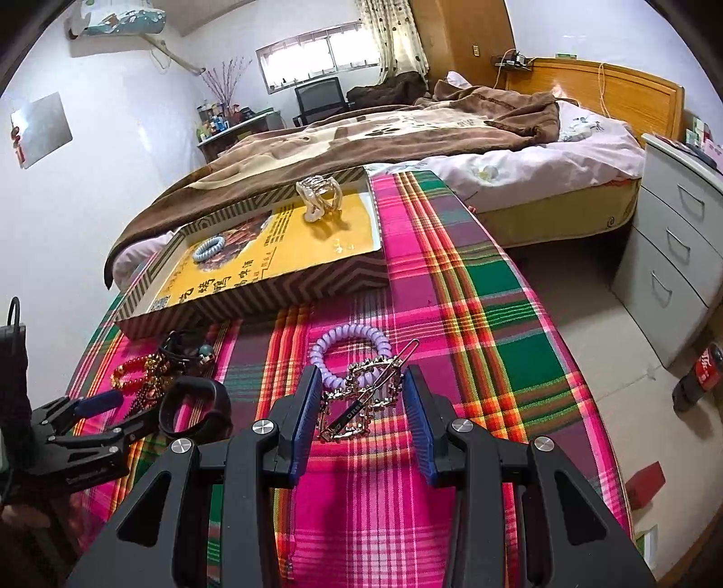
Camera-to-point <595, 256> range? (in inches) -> 32.0 inches
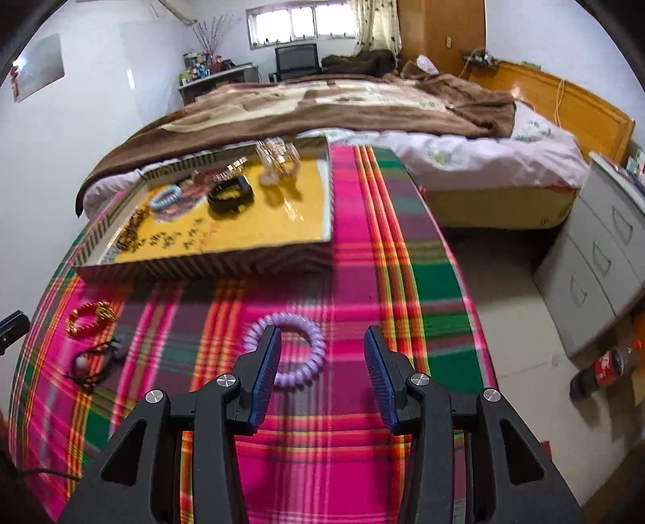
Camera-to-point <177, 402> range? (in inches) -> 2.6 inches
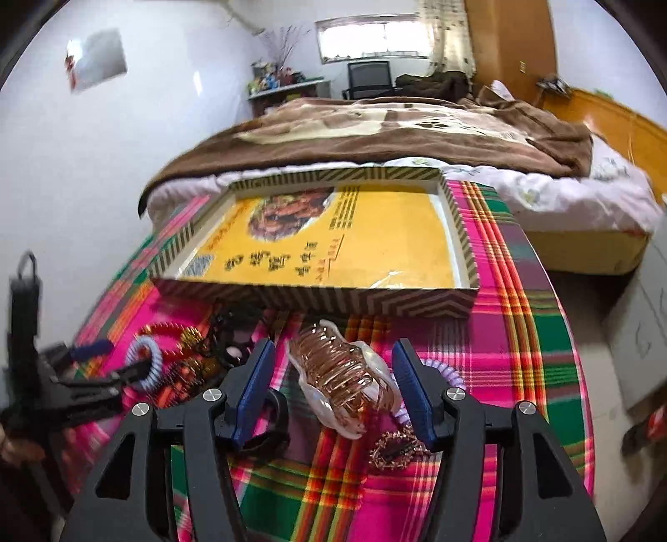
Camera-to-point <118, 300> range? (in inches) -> 10.6 inches
